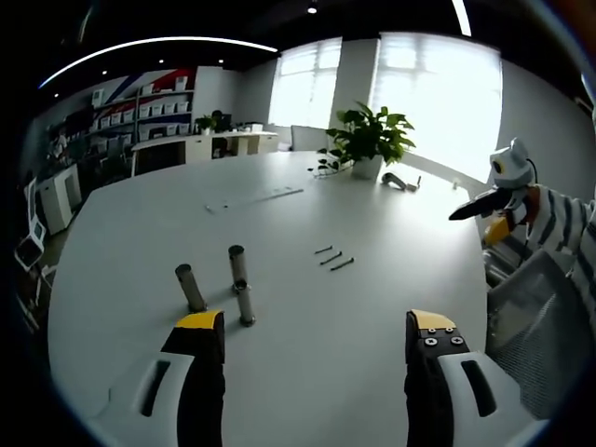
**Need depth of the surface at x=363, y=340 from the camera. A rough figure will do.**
around 0.20 metres

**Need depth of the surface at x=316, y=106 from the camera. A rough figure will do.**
around 2.97 metres

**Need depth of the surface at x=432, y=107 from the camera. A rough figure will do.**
around 1.75 metres

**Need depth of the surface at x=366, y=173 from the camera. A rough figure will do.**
around 0.86 metres

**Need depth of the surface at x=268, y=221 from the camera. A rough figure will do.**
around 0.41 metres

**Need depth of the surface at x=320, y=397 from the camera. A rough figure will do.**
around 0.14 metres

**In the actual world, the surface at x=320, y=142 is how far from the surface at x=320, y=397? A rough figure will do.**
around 1.92 metres

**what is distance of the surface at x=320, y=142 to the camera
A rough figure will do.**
around 1.79 metres

